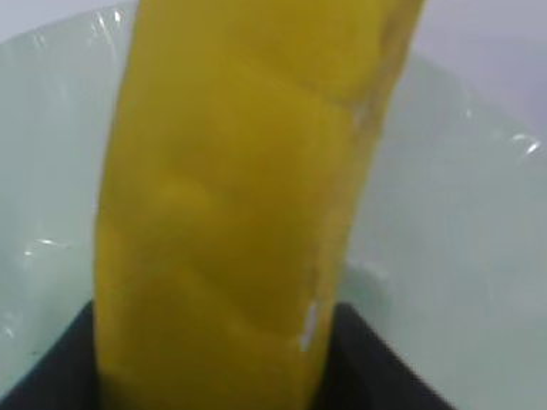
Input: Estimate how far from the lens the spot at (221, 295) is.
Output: 7.9 cm.
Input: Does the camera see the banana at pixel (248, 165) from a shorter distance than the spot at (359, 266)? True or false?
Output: True
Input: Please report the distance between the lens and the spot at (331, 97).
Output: About 7.5 cm.
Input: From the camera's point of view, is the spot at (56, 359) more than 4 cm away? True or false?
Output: True
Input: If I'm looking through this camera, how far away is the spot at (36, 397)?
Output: Depth: 8.6 cm.
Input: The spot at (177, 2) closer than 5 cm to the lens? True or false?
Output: False
